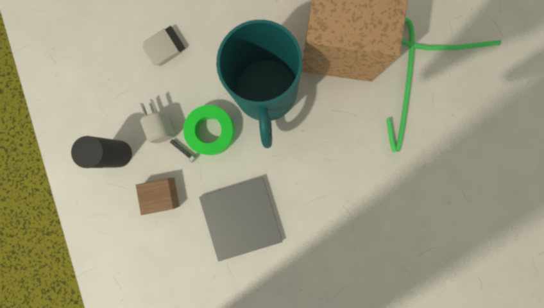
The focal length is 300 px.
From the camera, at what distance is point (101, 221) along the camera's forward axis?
1.242 feet

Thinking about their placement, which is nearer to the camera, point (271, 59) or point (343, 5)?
point (343, 5)

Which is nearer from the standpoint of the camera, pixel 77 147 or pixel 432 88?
pixel 77 147

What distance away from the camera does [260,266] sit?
14.52 inches

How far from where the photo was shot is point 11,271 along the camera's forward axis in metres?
1.079

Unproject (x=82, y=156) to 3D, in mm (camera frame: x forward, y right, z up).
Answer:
(319, -201, -2)

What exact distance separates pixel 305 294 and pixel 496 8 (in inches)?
16.52

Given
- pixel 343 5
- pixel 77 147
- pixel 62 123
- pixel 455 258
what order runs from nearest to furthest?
pixel 343 5
pixel 77 147
pixel 455 258
pixel 62 123

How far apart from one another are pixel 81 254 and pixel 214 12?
348 millimetres

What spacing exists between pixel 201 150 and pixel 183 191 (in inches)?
2.40

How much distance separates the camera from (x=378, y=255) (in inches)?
14.31

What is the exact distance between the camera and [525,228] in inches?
14.08

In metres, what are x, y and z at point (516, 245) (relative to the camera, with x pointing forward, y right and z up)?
(0.357, 0.290, -0.109)

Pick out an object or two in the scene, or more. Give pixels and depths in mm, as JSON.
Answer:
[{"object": "mug", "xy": [261, 71], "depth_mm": 372}, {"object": "box", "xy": [353, 37], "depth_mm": 281}, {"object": "block", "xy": [157, 196], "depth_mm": 355}, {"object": "tile", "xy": [240, 219], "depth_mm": 364}, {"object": "charger", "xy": [156, 125], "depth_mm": 346}, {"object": "cylinder", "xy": [101, 153], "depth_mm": 318}]

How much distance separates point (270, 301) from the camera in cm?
36.7

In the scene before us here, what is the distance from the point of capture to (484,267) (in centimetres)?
35.8

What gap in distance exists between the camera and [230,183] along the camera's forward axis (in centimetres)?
37.4

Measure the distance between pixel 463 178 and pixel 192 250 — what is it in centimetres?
34.2
